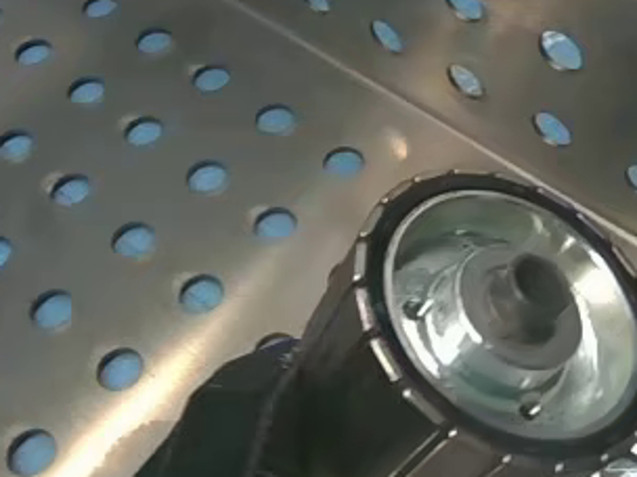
nearest pick (the point at (x=457, y=260), the point at (x=357, y=149)): The point at (x=457, y=260)
camera-to-point at (x=526, y=195) distance: 9.7cm
camera-to-point at (x=122, y=404) distance: 11.0cm
